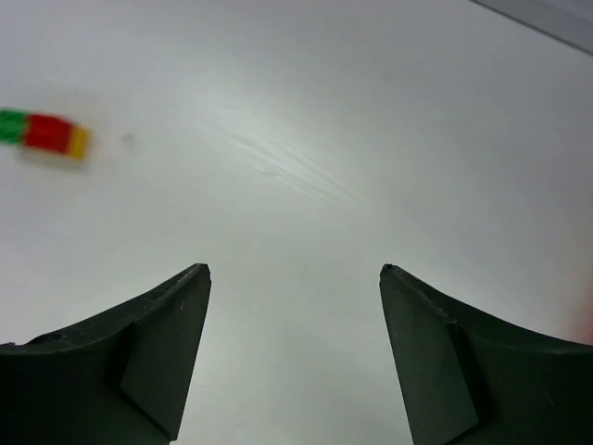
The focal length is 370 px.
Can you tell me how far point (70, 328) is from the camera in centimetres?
8.4

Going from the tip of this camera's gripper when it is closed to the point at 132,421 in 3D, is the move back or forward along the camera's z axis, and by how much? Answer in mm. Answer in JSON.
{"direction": "back", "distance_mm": 66}

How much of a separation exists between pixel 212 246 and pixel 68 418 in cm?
25.8

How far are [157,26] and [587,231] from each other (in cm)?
41.0

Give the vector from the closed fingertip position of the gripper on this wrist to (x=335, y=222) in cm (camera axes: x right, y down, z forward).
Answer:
(3.5, -1.9, 15.4)

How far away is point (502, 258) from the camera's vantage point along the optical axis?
0.28 metres

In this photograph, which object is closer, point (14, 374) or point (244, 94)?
point (14, 374)

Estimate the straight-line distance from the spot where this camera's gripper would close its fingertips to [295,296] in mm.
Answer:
159

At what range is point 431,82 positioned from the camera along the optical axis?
30.2 centimetres

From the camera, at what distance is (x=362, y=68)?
31.3cm

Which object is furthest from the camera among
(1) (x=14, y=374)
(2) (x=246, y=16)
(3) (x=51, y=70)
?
(3) (x=51, y=70)

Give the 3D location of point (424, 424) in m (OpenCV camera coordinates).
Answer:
(0.036, 0.055, 0.098)

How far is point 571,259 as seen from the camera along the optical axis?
0.894ft

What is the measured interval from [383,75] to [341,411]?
0.28m

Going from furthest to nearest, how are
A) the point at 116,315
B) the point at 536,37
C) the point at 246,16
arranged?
1. the point at 246,16
2. the point at 536,37
3. the point at 116,315

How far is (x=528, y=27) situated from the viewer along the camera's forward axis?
0.30 meters

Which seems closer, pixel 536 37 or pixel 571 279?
pixel 571 279

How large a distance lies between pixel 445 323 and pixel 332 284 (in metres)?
0.22

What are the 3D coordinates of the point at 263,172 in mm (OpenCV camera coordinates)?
(-26, -42, 317)

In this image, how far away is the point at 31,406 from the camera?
0.182 ft

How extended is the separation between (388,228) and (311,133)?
0.10m

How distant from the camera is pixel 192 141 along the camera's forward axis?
0.33 meters

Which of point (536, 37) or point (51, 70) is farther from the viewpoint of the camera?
point (51, 70)

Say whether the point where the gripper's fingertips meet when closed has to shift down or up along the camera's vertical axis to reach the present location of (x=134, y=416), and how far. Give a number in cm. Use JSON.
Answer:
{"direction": "down", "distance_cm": 2.4}

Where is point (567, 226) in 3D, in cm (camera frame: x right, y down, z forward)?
(20.9, 0.4, 27.5)

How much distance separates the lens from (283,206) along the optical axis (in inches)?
12.26

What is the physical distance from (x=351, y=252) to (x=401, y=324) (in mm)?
182
